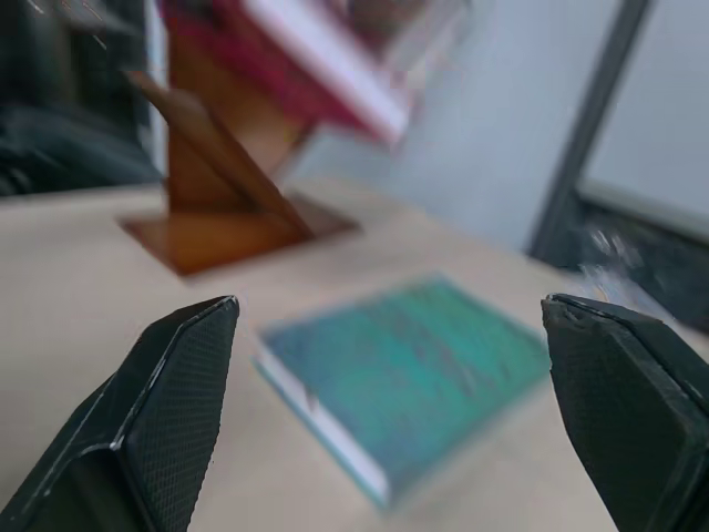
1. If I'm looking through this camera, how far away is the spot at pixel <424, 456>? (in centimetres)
27.8 centimetres.
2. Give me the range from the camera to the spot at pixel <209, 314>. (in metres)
0.087 metres.
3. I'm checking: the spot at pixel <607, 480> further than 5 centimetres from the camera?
Yes.
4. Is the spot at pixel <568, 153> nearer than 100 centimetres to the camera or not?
Yes.
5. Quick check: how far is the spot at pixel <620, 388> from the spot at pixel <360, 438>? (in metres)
0.233 metres.
